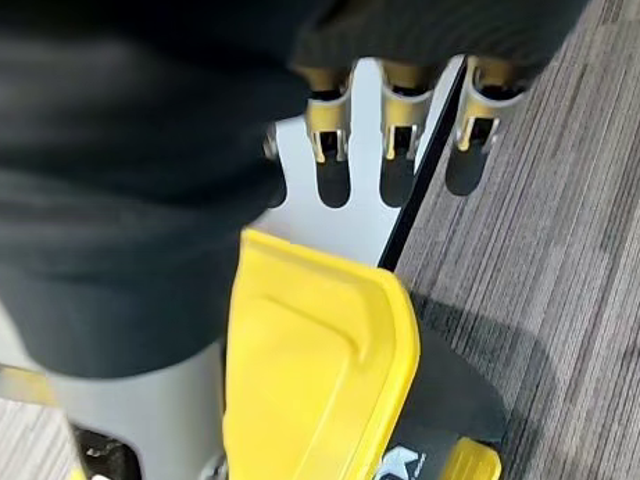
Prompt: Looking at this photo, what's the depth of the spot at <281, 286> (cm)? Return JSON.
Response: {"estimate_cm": 32.1}

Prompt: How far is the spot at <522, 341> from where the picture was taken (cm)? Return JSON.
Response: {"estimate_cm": 60.2}

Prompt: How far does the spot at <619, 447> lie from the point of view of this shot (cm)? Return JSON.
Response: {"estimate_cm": 49.9}

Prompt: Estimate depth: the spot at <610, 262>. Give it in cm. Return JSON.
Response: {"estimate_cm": 59.6}

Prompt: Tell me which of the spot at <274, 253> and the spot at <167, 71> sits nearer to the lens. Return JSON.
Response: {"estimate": "spot at <167, 71>"}

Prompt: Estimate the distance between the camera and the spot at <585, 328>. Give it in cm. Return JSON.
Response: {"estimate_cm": 57.4}

